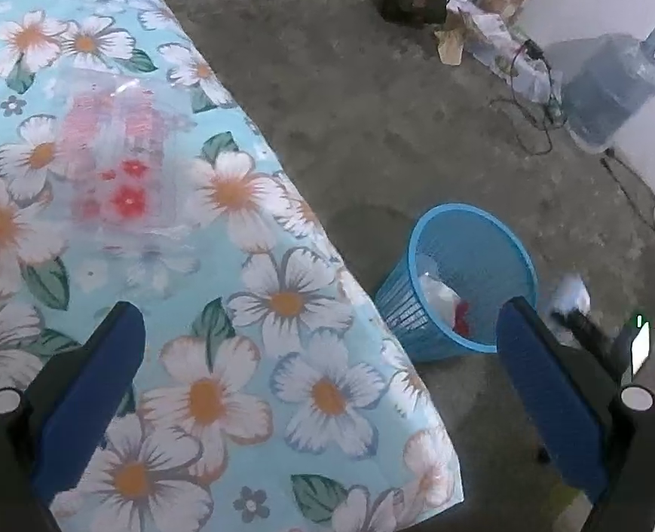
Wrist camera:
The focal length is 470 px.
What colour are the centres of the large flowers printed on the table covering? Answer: Orange
what's the real distance the basket at <458, 282> to pixel <635, 305> Answer: 73.6 cm
Does the gap between the lens and pixel <136, 467> exceed 10 cm? (yes/no) Answer: Yes
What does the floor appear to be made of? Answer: The floor appears to be made of concrete.
Tell me the distance from the camera to the basket at <458, 282>. Answer: 85.8 cm
Compute the norm of the vector from pixel <488, 472> to pixel <136, 467>. Answer: 78.9 cm
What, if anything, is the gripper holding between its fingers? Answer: The gripper does not appear to be holding anything between its fingers.
